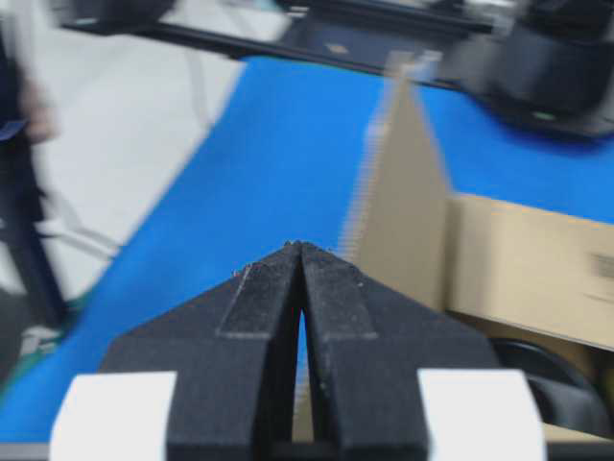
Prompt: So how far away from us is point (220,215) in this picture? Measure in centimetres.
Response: 53.6 centimetres

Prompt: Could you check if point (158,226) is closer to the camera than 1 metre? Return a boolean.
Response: True

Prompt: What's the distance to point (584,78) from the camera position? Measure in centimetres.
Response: 64.1 centimetres

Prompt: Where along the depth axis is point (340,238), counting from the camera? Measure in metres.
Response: 0.533 metres

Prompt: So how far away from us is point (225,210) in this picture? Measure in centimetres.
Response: 54.1 centimetres

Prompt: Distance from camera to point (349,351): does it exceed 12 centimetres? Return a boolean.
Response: False

